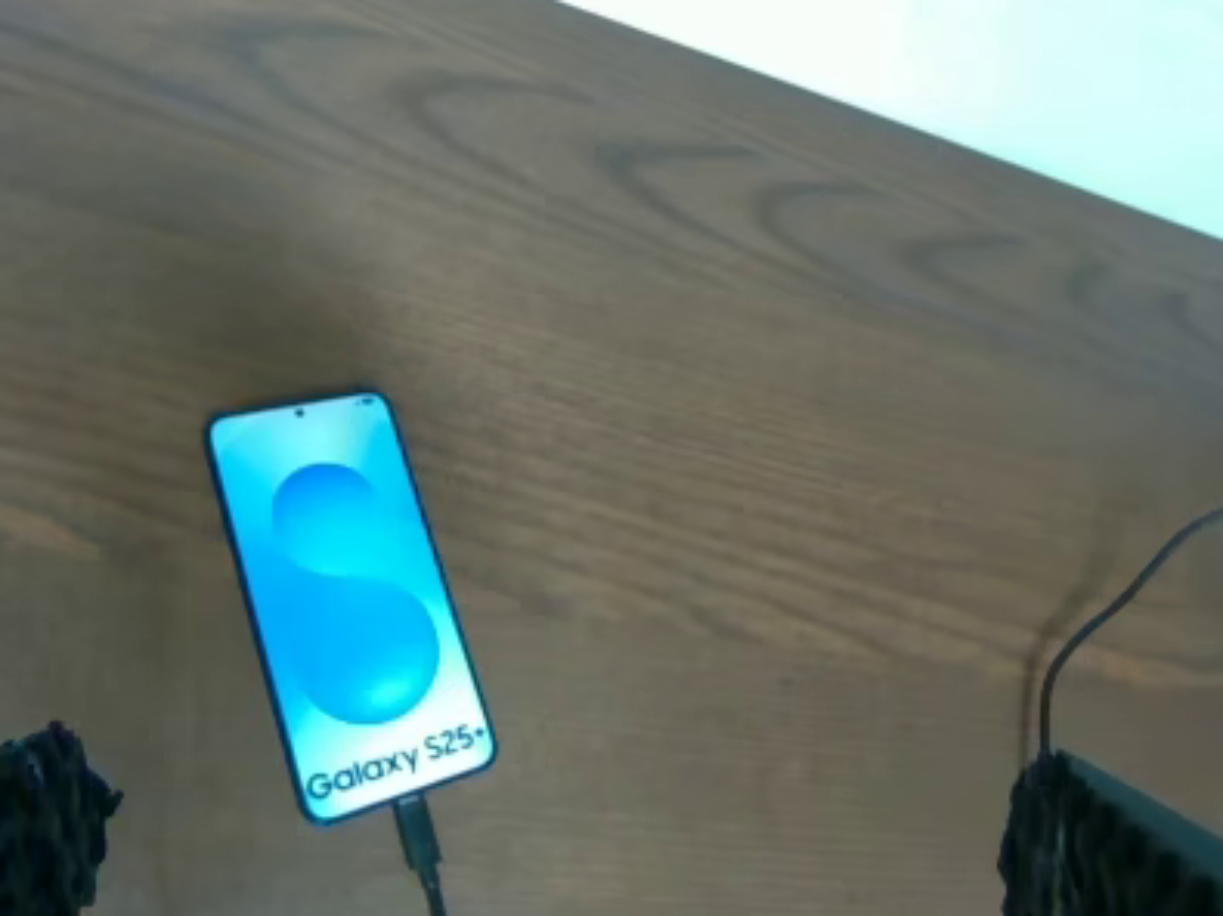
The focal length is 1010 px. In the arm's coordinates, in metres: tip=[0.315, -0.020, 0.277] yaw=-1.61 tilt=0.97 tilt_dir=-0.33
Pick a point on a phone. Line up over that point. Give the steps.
Phone: at (369, 673)
Spot straight below the gripper: (213, 900)
Error right in the picture ≈ 0.043 m
Error up in the picture ≈ 0.078 m
Picture right, in the arm's axes = (cos(yaw), sin(yaw)) = (cos(-1.61), sin(-1.61)) = (-0.039, -0.999)
Picture up, in the arm's axes = (-sin(yaw), cos(yaw)) = (0.999, -0.039)
Move = error right × picture right + error up × picture up = 0.043 × (-0.039, -0.999) + 0.078 × (0.999, -0.039) = (0.076, -0.046) m
New position = tip + move = (0.315, -0.020) + (0.076, -0.046) = (0.391, -0.066) m
Distance to move = √(0.076² + (-0.046)²) = 0.089 m
Lined up before the move (within 0.02 m)? 0.089 ≥ 0.02, so no
